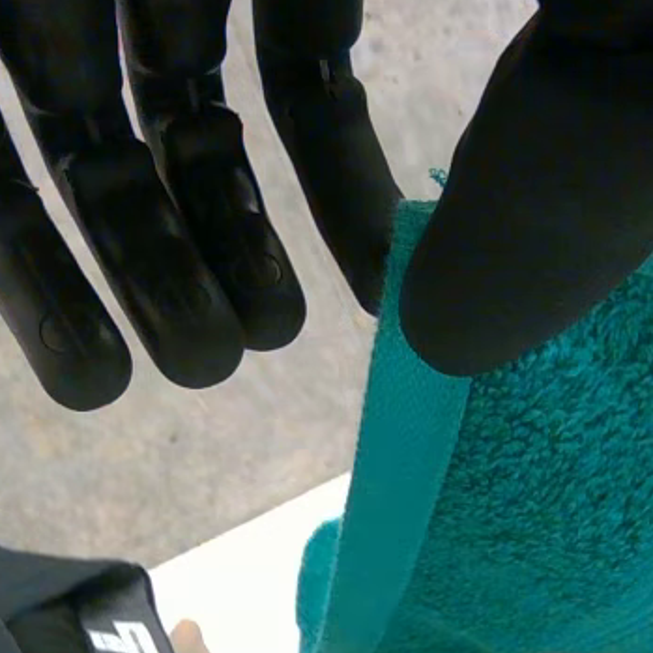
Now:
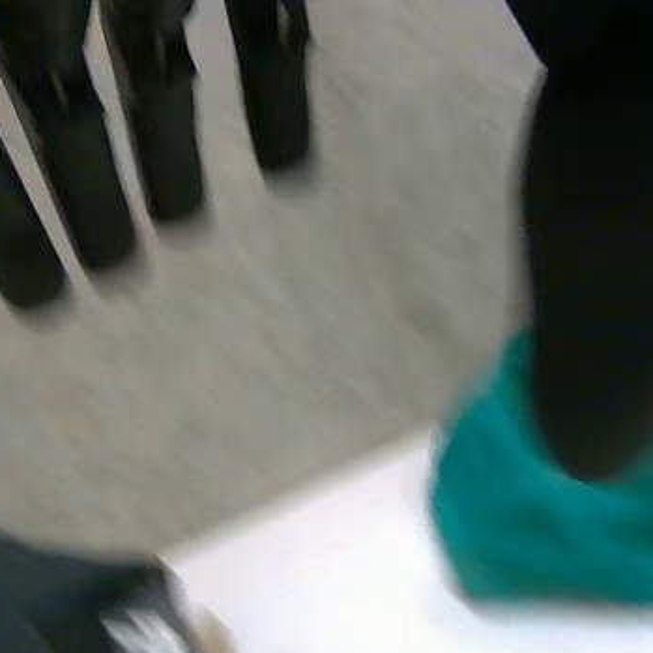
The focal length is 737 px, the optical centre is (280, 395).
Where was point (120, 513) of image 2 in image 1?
[104, 527]
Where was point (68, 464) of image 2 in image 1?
[52, 479]
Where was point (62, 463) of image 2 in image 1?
[47, 477]
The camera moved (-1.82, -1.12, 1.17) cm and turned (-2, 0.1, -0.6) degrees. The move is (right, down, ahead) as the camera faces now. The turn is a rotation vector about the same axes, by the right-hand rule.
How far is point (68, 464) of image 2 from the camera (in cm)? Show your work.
Same point in image 1: (52, 479)
Lens distortion: small
Without the rotation = (52, 479) rotated by (2, -0.1, 0.6) degrees = (51, 451)
Parallax in x = 51 - 68 = -17 px
Pixels from centre = 51 - 280 = -229 px
Depth = (focal length · move right - pixels from centre · move ahead) / parallax = (737 · (-1.82) - (-229) · 1.17) / (-17) = (-1341.34 - (-267.93)) / (-17) = -1073.41 / (-17) = 63.1 cm
